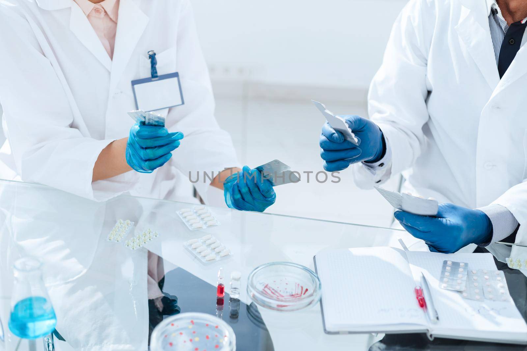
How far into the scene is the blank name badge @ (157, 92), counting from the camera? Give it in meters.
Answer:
1.39 metres.
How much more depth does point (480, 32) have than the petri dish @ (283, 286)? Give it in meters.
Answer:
0.27 metres.
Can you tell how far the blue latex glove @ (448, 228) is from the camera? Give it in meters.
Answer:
1.12 metres.
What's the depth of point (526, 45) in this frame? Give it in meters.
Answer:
1.26 metres.
